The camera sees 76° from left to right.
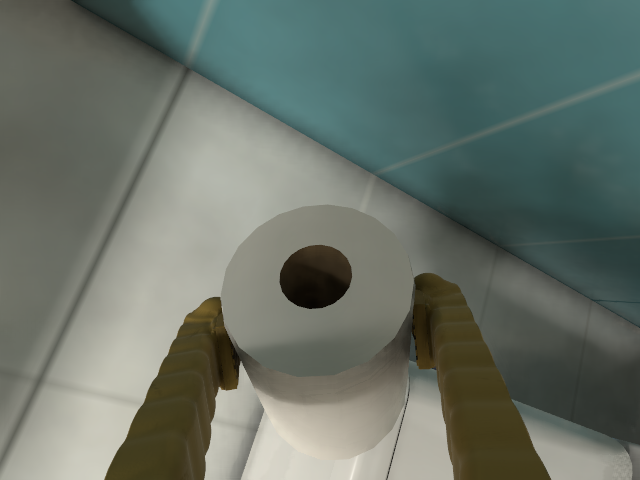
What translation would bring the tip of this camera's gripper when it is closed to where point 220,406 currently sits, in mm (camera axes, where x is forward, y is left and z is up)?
(195, 106, -127)

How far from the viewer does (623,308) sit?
717mm

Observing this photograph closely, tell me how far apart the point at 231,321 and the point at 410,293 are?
80mm

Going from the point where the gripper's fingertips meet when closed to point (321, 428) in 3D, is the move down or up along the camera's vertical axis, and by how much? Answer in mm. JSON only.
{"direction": "down", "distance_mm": 42}

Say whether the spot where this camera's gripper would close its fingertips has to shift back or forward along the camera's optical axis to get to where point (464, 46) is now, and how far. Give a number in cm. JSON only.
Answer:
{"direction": "forward", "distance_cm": 5.9}

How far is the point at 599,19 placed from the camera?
0.781ft

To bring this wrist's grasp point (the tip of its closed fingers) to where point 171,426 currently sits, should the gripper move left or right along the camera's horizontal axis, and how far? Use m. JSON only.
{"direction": "left", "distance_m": 0.045}

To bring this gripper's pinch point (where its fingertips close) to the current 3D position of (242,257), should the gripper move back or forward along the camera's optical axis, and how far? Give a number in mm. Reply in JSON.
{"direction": "back", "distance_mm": 22}

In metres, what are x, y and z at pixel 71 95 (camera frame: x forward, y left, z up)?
(0.383, 0.233, 0.135)

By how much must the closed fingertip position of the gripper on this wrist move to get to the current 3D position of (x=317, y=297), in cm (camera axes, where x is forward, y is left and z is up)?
(0.8, 0.4, 1.2)

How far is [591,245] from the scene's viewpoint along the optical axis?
52.3 cm

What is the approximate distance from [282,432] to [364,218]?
123 mm

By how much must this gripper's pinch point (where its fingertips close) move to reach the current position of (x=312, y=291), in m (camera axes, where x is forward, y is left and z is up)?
(0.003, 0.006, 0.017)

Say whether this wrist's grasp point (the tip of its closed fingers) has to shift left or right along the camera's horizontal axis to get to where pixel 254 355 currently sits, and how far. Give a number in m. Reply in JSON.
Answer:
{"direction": "left", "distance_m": 0.029}

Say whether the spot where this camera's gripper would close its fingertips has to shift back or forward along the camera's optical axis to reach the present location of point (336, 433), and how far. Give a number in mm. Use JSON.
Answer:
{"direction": "back", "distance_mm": 35}

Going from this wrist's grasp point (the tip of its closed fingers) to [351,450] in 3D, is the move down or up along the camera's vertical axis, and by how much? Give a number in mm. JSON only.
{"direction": "down", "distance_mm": 63}

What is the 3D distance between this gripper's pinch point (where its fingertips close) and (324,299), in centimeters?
1.5

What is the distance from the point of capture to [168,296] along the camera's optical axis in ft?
1.342

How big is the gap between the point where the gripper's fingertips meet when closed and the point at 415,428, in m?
0.146

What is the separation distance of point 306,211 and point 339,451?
12.7cm
